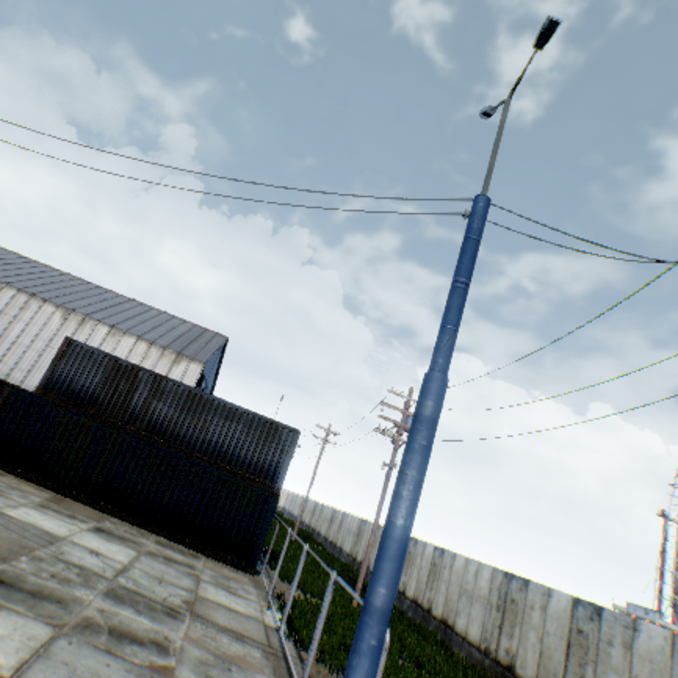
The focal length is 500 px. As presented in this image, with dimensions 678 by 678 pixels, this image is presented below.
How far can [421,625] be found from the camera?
25429mm

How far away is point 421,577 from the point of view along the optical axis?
1101 inches

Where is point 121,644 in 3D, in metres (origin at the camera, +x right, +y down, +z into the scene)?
(-3.77, 5.14, 8.82)

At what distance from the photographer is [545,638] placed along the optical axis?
58.8 ft

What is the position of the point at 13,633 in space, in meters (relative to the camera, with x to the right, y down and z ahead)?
(-4.86, 4.32, 7.46)

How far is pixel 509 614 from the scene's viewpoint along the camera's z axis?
20041mm

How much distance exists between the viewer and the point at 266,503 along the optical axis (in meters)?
21.0

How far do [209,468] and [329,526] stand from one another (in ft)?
110

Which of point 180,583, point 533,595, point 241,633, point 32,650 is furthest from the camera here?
point 533,595

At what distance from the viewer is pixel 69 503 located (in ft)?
60.8

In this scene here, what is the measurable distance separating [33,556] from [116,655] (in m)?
4.22

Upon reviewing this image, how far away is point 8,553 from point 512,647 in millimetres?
16543

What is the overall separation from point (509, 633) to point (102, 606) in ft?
49.3

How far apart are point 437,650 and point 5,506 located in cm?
1508

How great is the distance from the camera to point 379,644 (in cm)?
545

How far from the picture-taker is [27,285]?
48.4 m

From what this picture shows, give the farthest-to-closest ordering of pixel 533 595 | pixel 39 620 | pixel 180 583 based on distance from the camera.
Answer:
pixel 533 595, pixel 180 583, pixel 39 620

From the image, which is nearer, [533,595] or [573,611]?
[573,611]

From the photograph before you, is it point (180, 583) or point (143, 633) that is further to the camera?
point (180, 583)

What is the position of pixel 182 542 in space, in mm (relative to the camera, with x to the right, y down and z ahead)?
(-6205, 7791, 19933)

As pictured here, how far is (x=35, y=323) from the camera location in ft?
150

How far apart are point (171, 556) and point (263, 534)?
4302 millimetres
